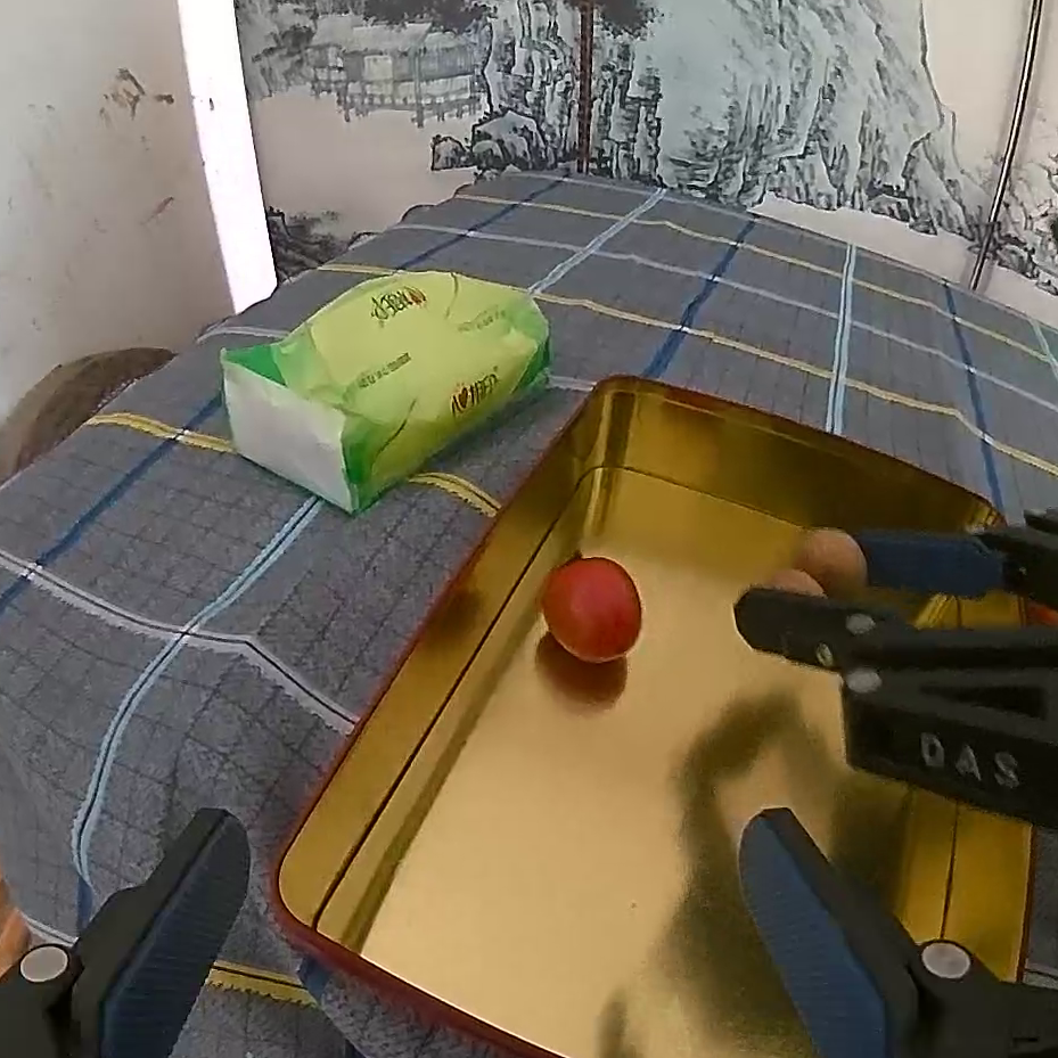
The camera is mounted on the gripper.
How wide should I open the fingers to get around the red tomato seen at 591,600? About 3.0 centimetres, judging by the image.
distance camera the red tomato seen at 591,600 Close to 21.7 centimetres.
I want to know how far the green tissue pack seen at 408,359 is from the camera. Its depth is about 27.4 centimetres.
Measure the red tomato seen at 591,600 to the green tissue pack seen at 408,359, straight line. I'd say 13.5 centimetres.
